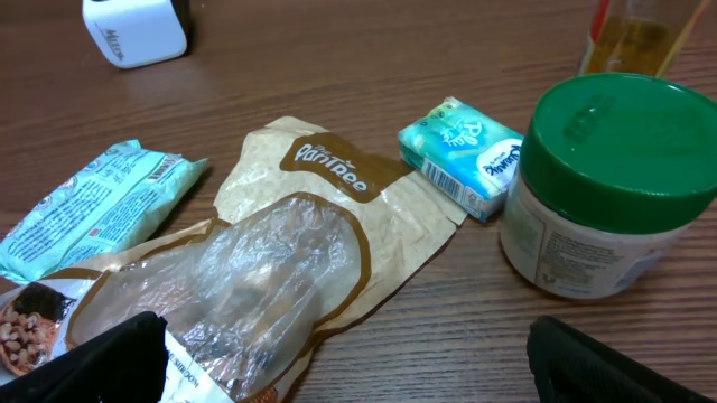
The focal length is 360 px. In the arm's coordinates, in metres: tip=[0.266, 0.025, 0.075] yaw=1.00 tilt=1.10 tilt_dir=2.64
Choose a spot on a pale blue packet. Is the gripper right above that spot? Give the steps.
Pale blue packet: pixel (456, 144)
Spot straight below the gripper: (379, 395)
Error right in the image ≈ 0.051 m
Error up in the image ≈ 0.129 m
Image right, in the arm's axes = (cos(yaw), sin(yaw)) = (cos(1.00), sin(1.00)) = (0.540, 0.841)
Image up, in the arm's axes = (-sin(yaw), cos(yaw)) = (-0.841, 0.540)
Move = error right × image right + error up × image up = 0.051 × (0.540, 0.841) + 0.129 × (-0.841, 0.540) = (-0.081, 0.113) m
Target = tip + move = (0.266, 0.025) + (-0.081, 0.113) = (0.185, 0.138) m
Length of the move = √((-0.081)² + 0.113²) = 0.139 m
Lined up (within 0.02 m)? 0.139 ≥ 0.02, so no
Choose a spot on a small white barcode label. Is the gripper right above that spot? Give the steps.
Small white barcode label: pixel (439, 177)
Spot straight below the gripper: (379, 395)
Error right in the image ≈ 0.040 m
Error up in the image ≈ 0.114 m
Image right, in the arm's axes = (cos(yaw), sin(yaw)) = (cos(1.00), sin(1.00)) = (0.540, 0.841)
Image up, in the arm's axes = (-sin(yaw), cos(yaw)) = (-0.841, 0.540)
Move = error right × image right + error up × image up = 0.040 × (0.540, 0.841) + 0.114 × (-0.841, 0.540) = (-0.074, 0.095) m
Target = tip + move = (0.266, 0.025) + (-0.074, 0.095) = (0.192, 0.120) m
Length of the move = √((-0.074)² + 0.095²) = 0.120 m
Lined up (within 0.02 m)? 0.120 ≥ 0.02, so no
